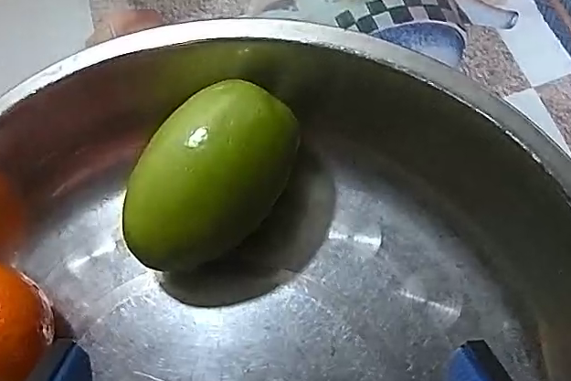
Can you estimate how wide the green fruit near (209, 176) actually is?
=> My estimate is 1.4 in.
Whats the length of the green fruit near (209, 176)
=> It's about 2.2 in long.
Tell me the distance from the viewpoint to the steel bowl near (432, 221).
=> It's about 6.0 in away.
